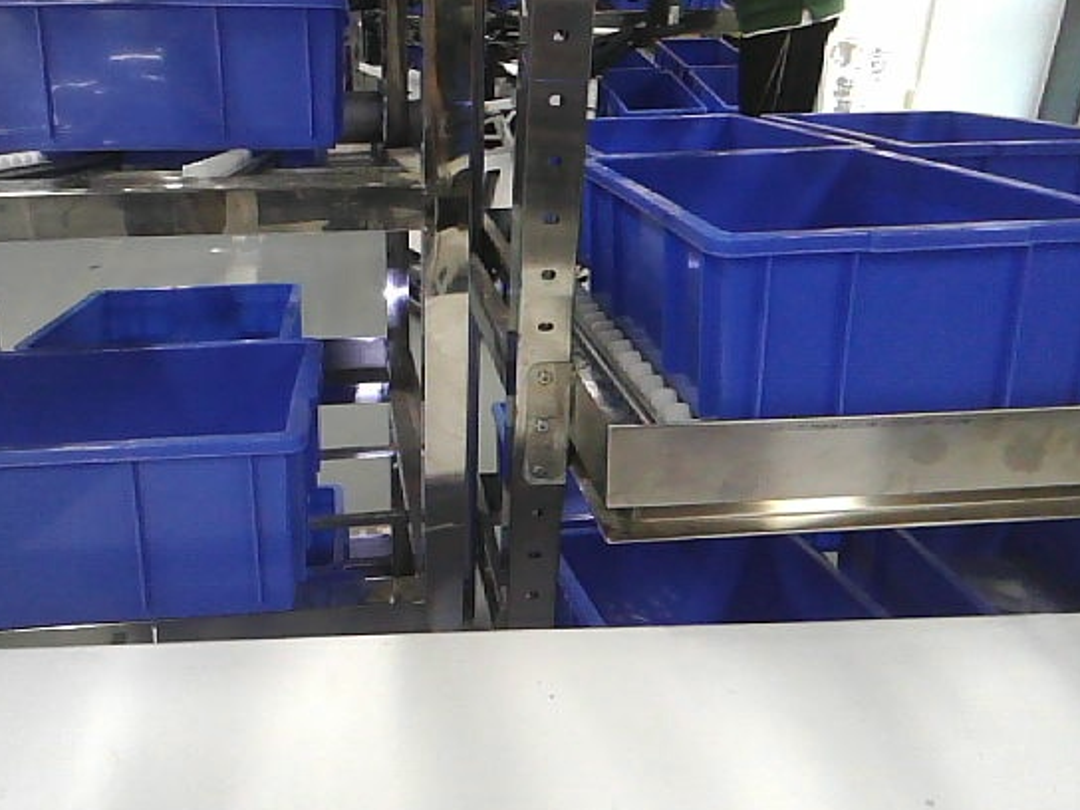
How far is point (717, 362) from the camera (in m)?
0.769
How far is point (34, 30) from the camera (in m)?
1.093
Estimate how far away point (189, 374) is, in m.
1.157
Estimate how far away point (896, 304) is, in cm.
76.2
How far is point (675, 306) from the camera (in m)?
0.860
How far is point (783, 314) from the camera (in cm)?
75.4
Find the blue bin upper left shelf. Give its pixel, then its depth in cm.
(88, 74), 111.1 cm
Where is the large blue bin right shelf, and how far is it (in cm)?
(807, 276), 74.8 cm
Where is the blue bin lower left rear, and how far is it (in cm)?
(171, 314), 156.7 cm
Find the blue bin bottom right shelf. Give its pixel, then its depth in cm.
(922, 570), 129.0 cm
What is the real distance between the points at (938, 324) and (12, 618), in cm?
82.6
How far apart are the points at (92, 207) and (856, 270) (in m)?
0.586
